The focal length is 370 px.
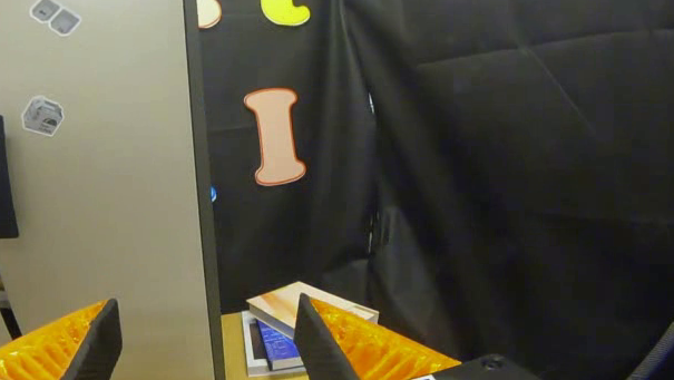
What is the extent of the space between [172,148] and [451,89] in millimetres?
713

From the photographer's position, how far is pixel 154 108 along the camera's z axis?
0.307 meters

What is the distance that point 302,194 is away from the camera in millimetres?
1057

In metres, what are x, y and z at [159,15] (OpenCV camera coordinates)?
(-0.171, -0.209, 0.291)

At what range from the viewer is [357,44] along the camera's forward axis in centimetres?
108.3

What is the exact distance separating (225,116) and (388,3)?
0.623 metres

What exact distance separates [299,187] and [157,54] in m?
0.768

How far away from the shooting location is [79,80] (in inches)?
9.79

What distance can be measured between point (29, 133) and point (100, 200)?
10.4 cm

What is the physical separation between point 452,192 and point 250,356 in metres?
0.637

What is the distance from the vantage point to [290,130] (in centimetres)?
101.6

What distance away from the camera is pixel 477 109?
0.773 m

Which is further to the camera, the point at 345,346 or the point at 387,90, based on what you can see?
the point at 387,90

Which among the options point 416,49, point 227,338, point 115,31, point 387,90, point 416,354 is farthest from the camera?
point 387,90

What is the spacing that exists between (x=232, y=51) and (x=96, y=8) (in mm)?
700

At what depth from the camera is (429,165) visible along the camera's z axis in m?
0.942

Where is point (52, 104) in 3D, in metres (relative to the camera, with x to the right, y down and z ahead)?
(-0.253, -0.088, 0.235)

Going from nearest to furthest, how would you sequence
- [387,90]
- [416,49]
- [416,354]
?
[416,354]
[416,49]
[387,90]

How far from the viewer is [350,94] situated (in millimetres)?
1098

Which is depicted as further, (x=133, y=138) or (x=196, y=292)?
(x=196, y=292)

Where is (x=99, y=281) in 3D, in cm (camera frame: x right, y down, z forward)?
(-23.4, 11.7, 29.5)

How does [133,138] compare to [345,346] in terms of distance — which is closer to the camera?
[345,346]

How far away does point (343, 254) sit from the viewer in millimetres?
1114
